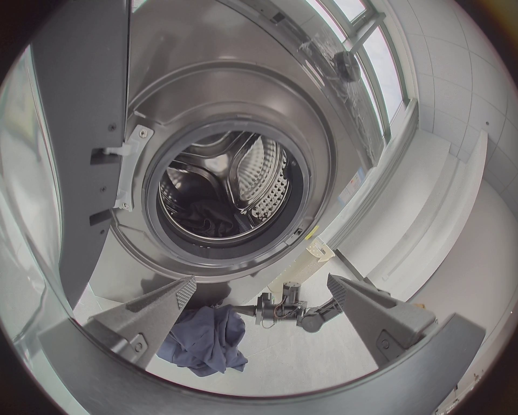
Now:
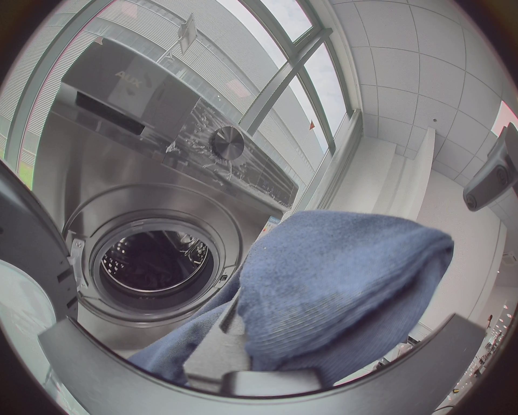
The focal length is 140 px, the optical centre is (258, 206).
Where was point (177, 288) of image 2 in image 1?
[239, 240]
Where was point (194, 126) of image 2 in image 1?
[324, 38]
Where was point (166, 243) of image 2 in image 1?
[225, 197]
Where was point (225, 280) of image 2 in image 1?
[298, 235]
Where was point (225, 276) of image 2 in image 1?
[300, 230]
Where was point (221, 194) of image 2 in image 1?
[334, 115]
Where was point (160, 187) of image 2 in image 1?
[283, 81]
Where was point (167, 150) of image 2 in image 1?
[301, 47]
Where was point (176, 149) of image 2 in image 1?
[309, 49]
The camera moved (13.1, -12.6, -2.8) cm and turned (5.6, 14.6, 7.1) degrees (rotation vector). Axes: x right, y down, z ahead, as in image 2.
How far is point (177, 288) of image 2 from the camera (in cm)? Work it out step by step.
Same point in image 1: (239, 240)
Lens distortion: too large to triangulate
Depth ~ 38.1 cm
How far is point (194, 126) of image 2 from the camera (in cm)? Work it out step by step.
Same point in image 1: (324, 38)
Lens distortion: too large to triangulate
Depth ~ 18.2 cm
